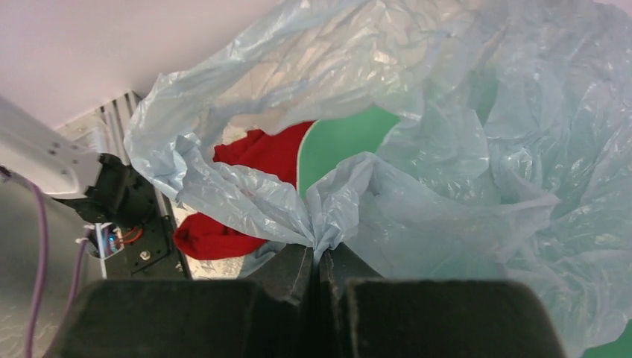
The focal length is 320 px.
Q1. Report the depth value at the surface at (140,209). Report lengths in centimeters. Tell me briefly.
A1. 51.4 cm, roughly.

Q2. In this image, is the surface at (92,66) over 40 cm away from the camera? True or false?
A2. True

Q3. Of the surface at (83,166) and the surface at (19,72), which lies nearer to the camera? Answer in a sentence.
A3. I'd say the surface at (83,166).

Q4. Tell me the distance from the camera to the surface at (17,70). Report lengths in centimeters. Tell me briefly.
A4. Somewhere near 56.8 cm.

